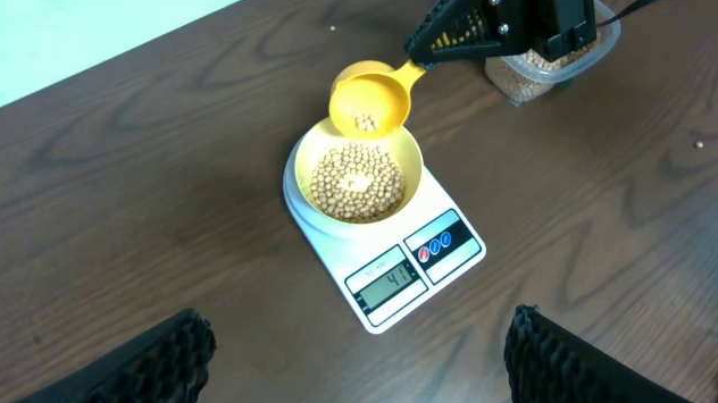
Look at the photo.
The distance between the camera and the surface at 180,75 comes out to 48.1cm.
The surface at 501,129 and the surface at 443,192 sit about 13.6cm from each other.
Of the two, the surface at 11,83 and the surface at 536,361, the farther is the surface at 11,83.
